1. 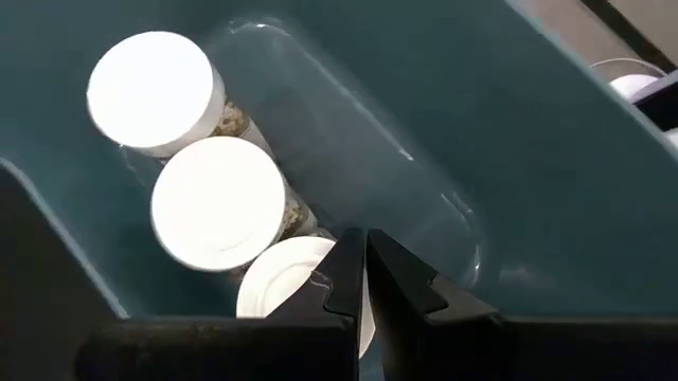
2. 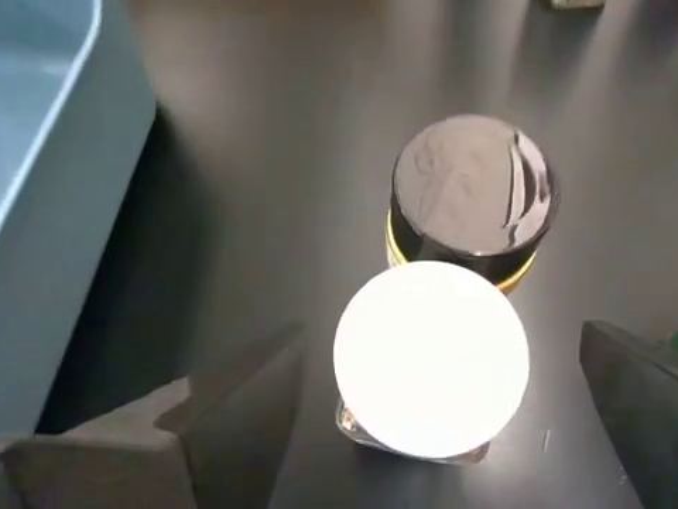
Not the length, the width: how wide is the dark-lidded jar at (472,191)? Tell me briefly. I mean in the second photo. Probably around 4.2 centimetres.
